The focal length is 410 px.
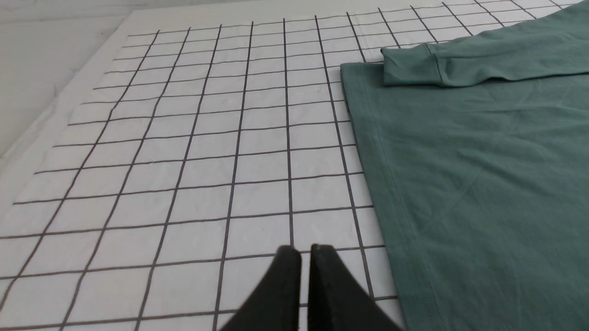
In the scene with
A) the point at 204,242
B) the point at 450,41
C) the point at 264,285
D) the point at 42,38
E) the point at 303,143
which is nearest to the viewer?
the point at 264,285

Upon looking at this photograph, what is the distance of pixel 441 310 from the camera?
24.4 centimetres

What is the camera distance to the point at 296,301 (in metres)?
0.086

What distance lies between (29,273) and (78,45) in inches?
18.19

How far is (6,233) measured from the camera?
31.9cm

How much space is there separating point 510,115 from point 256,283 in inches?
10.99

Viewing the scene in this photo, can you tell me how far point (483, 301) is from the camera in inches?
9.73

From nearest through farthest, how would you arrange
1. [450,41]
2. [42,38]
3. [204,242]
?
[204,242], [450,41], [42,38]

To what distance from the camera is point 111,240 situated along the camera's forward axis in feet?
1.004

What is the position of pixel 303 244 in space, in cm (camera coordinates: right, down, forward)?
(0.5, 5.2, 29.0)

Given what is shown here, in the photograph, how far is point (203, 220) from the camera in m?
0.315

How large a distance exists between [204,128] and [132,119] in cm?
8.5

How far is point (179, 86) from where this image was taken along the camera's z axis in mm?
482

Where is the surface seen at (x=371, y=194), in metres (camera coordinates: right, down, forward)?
(0.058, 0.018, 0.322)

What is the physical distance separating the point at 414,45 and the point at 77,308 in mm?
453

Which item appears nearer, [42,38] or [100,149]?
[100,149]

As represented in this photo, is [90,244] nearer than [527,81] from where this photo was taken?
Yes

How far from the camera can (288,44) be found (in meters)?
0.547

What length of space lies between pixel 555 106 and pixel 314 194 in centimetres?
24.7

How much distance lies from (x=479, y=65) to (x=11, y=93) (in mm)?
566

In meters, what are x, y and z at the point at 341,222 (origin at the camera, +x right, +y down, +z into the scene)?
(0.032, 0.038, 0.304)

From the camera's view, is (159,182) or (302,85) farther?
(302,85)

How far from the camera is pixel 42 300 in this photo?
0.886 ft
